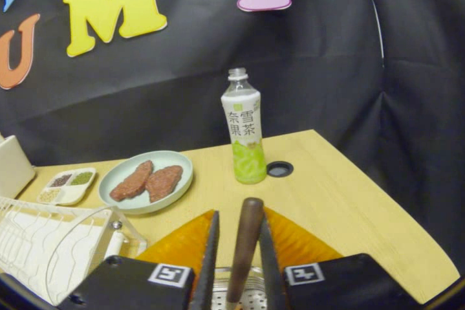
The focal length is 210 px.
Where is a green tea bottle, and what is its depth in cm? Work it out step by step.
Position in the image: (243, 131)
Opposite edges: (228, 127), (260, 124)
Size in the image = sqrt((260 - 228)^2 + (127 - 124)^2) = 32 px
Actual size: about 5.0 cm
Depth = focal length * actual size / size in the image = 210 * 5.0 / 32 = 32.8 cm
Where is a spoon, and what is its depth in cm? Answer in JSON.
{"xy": [246, 241], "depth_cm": 11.1}
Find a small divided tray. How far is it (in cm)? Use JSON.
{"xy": [66, 186], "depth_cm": 35.0}
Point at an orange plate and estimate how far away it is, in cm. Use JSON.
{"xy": [301, 247], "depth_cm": 8.5}
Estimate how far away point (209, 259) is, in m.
0.081
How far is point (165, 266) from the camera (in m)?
0.063
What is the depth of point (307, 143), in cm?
48.6
